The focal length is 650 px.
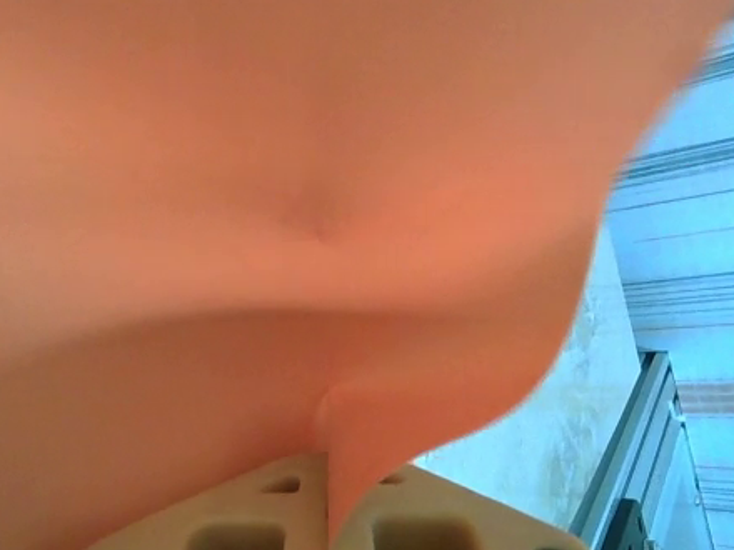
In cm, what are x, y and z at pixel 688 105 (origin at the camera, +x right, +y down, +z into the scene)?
(26.9, -14.3, 55.6)

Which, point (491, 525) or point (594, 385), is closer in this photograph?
point (491, 525)

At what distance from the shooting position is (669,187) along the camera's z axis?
0.59m

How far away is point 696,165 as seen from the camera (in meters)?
0.57

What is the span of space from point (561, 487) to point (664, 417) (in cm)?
26.8

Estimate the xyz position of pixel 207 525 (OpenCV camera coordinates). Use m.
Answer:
(-0.018, 0.027, 0.071)

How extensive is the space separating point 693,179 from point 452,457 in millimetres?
411

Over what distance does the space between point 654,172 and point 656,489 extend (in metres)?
0.27

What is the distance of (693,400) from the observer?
647 mm

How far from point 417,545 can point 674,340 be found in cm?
62.8

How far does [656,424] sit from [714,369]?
102 mm

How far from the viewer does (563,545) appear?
6.7 centimetres

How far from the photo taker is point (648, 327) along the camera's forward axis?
64.2cm

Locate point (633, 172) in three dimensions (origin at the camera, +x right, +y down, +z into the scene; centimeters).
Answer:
(23.8, -9.3, 59.4)

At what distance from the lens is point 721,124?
0.55 metres

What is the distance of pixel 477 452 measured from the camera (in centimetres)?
30.8

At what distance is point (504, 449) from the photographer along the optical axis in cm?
33.1

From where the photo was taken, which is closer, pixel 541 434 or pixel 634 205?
pixel 541 434

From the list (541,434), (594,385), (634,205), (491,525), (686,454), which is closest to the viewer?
(491,525)

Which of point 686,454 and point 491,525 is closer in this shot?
point 491,525

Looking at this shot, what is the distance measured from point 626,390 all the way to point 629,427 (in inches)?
1.08

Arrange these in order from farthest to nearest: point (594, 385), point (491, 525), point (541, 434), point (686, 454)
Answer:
point (686, 454) > point (594, 385) > point (541, 434) > point (491, 525)

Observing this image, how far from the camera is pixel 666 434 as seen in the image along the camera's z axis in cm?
60.0
